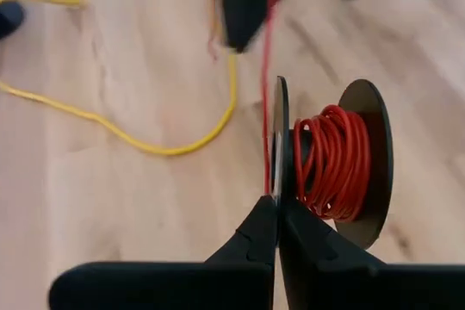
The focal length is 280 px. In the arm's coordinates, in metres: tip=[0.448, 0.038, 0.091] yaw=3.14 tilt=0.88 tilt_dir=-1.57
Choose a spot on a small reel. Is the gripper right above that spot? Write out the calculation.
Small reel: pixel (366, 164)
Spot straight below the gripper: (277, 206)
Offset right in the image ≈ 0.034 m
Offset up in the image ≈ 0.012 m
Image right, in the arm's axes = (cos(yaw), sin(yaw)) = (cos(3.14), sin(3.14)) = (-1.000, 0.002)
Image up, in the arm's axes = (-sin(yaw), cos(yaw)) = (-0.002, -1.000)
Move = offset right × image right + offset up × image up = 0.034 × (-1.000, 0.002) + 0.012 × (-0.002, -1.000) = (-0.034, -0.012) m
New position = tip + move = (0.448, 0.038) + (-0.034, -0.012) = (0.414, 0.026) m
Length of the move = √((-0.034)² + (-0.012)²) = 0.036 m
Lined up (within 0.02 m)? 0.036 ≥ 0.02, so no
